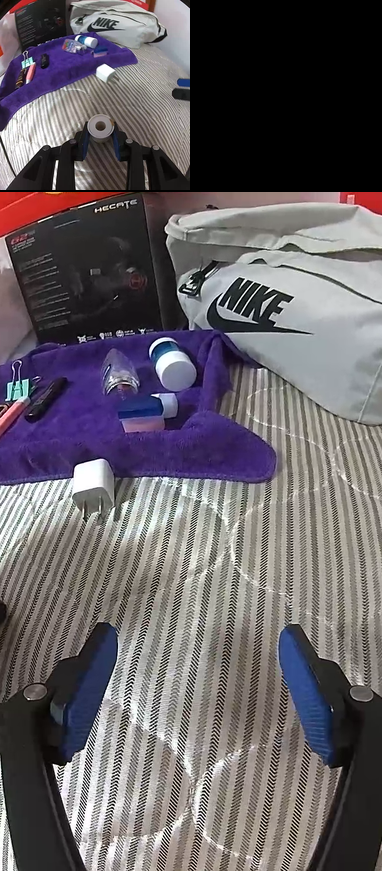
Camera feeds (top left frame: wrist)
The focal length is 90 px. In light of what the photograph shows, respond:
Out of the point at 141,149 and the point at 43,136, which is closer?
the point at 141,149

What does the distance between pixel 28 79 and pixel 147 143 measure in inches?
10.68

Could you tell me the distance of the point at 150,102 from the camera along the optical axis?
155 mm

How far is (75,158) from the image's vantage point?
6.1 centimetres

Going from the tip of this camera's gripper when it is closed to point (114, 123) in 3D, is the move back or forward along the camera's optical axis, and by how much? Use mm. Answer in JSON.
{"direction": "back", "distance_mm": 23}

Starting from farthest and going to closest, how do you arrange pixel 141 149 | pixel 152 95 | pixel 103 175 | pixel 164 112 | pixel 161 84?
pixel 161 84
pixel 152 95
pixel 164 112
pixel 103 175
pixel 141 149

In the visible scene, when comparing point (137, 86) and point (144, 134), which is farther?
point (137, 86)

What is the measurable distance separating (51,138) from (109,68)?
0.163 metres

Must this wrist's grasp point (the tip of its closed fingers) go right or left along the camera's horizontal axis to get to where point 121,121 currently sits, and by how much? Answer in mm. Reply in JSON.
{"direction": "right", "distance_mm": 33}

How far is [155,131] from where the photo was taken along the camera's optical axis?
11.8 centimetres

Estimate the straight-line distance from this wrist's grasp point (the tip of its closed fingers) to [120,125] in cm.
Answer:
3.1

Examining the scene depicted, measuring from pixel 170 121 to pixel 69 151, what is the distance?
0.618ft

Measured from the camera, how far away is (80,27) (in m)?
0.295

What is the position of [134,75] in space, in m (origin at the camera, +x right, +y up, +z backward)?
(0.094, 0.049, -0.200)

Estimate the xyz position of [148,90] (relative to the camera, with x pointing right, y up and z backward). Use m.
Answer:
(0.120, 0.013, -0.175)

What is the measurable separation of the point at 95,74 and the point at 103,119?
119 millimetres

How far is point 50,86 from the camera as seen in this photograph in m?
0.153

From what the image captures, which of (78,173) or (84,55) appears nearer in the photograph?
(78,173)

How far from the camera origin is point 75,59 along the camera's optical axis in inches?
8.79

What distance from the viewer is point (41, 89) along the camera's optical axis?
14.6cm

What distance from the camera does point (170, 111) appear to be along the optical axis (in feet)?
0.464

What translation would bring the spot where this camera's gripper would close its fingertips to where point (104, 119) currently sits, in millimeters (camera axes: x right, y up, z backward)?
(4, 16, 28)

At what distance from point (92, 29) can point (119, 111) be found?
0.319m

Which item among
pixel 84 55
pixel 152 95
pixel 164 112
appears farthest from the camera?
pixel 84 55

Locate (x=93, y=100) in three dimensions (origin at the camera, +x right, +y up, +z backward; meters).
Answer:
(-0.003, -0.010, -0.155)

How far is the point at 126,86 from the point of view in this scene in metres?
0.178

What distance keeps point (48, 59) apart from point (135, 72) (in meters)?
0.240
